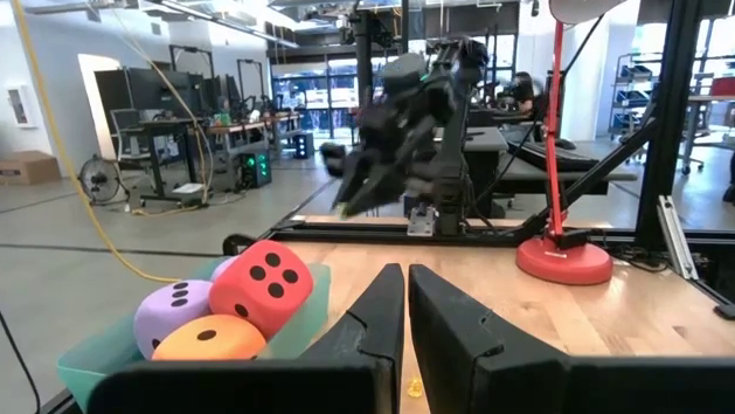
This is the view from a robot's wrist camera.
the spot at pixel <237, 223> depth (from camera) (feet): 11.2
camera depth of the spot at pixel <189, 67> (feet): 16.4
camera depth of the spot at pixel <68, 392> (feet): 1.2
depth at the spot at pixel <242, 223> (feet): 11.2
